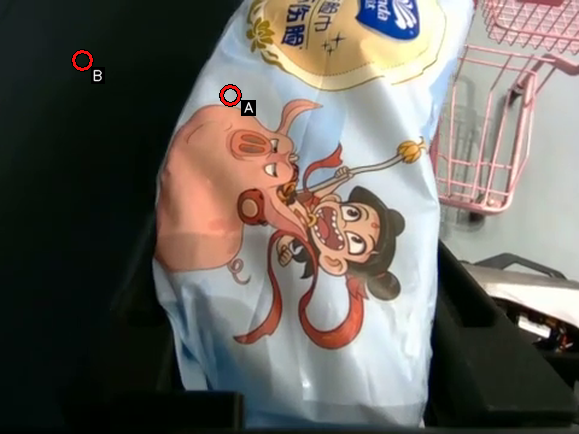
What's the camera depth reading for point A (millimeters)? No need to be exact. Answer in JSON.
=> {"estimate_mm": 109}
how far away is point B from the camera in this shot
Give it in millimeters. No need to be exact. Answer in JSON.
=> {"estimate_mm": 281}
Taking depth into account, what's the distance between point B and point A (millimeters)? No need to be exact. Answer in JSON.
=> {"estimate_mm": 235}
